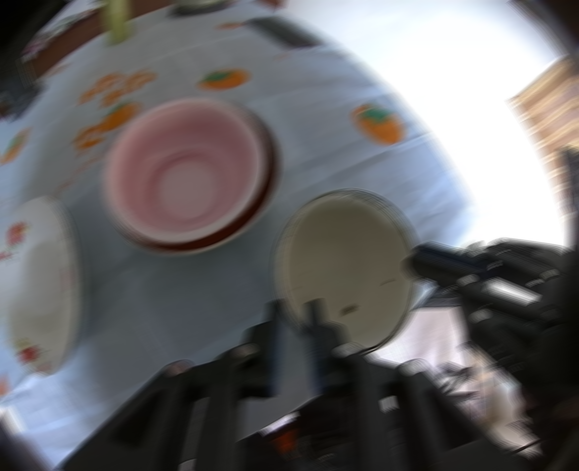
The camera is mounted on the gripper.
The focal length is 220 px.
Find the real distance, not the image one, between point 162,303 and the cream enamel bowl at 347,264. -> 16.2 cm
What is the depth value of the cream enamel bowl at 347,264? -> 17.9 cm
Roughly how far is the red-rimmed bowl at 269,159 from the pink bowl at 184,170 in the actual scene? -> 8.6 cm
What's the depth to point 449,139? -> 56.7 cm
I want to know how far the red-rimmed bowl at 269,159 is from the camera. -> 14.7 cm
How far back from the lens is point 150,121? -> 12.5 cm
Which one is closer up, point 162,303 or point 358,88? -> point 162,303
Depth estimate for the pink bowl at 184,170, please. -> 17.5 cm
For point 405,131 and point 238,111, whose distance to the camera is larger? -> point 405,131
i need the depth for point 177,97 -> 20.5 cm
